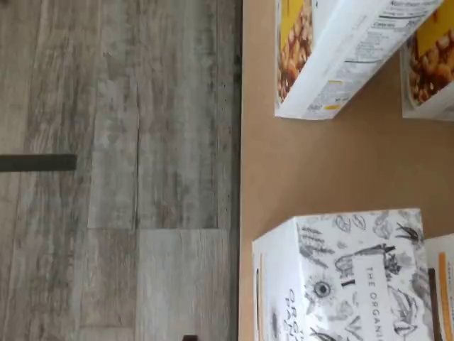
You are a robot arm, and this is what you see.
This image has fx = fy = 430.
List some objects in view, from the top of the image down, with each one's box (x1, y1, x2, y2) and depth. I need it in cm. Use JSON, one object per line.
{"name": "yellow and white food box", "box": [275, 0, 442, 120], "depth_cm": 28.7}
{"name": "yellow and white food box", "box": [401, 0, 454, 120], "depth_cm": 38.0}
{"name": "white patterned box", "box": [253, 209, 433, 341], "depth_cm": 20.2}

